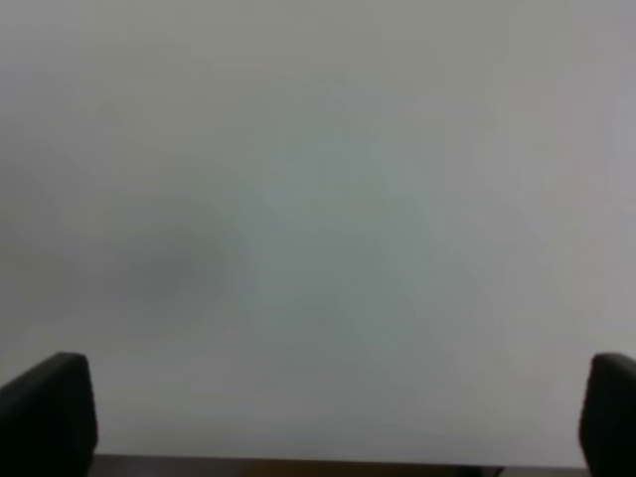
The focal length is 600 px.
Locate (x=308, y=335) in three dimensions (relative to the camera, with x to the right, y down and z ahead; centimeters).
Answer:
(-0.8, 5.2, 33.4)

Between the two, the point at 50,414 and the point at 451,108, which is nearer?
the point at 50,414

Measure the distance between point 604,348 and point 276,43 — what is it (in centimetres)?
24.6

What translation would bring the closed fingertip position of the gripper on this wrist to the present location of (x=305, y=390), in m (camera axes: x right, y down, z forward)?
(-0.013, 0.051, 0.207)

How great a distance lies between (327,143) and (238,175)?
0.179 ft

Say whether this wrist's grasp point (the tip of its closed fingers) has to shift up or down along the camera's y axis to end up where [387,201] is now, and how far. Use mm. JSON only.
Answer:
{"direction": "up", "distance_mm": 53}

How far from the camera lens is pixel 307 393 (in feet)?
1.084

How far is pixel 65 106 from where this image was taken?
367 mm

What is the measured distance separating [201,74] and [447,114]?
5.75 inches

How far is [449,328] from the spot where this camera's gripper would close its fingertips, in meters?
0.210

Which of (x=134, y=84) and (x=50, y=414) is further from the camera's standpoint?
(x=134, y=84)

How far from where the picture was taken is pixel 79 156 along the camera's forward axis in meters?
0.363

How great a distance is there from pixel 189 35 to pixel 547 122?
0.695ft

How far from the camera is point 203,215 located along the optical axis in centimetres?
35.0

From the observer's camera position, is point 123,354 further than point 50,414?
Yes

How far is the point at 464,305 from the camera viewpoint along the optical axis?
32.4 cm

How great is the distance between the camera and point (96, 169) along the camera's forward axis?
0.361 metres

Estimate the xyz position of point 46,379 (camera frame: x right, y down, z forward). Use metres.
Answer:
(-0.048, 0.024, 0.105)

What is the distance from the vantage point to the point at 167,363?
34.3 centimetres

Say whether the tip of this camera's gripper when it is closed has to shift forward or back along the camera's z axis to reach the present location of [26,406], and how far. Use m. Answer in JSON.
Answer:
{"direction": "back", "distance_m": 0.029}

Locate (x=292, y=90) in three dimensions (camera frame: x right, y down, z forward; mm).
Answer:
(-18, -88, 351)

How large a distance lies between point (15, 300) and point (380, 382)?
22.0 cm

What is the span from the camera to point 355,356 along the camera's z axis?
32.9 centimetres

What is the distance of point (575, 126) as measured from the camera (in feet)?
1.071
